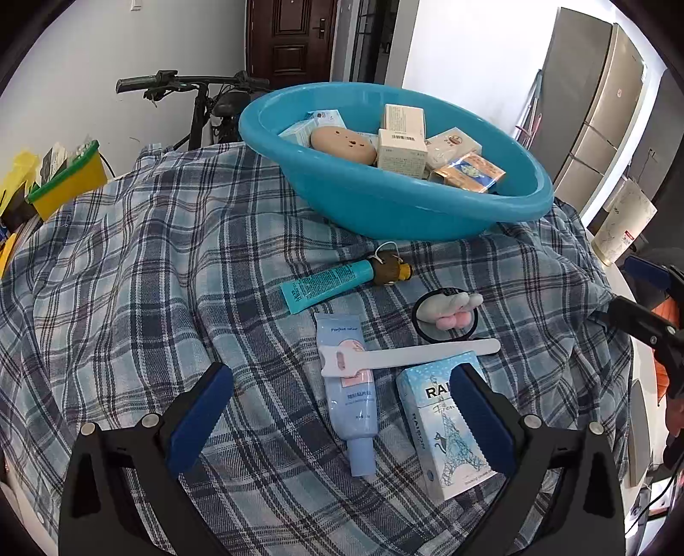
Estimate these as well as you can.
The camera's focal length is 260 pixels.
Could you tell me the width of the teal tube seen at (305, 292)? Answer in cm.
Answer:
2.0 centimeters
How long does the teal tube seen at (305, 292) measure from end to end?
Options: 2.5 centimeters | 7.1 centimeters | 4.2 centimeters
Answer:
7.1 centimeters
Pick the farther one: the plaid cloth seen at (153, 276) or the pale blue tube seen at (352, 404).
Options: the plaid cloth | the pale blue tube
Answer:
the plaid cloth
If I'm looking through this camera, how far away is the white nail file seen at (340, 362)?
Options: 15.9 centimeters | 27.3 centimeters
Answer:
15.9 centimeters
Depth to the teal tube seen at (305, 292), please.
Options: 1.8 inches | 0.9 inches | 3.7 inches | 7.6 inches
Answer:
7.6 inches
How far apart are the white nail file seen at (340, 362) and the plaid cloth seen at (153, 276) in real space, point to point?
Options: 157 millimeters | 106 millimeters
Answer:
157 millimeters
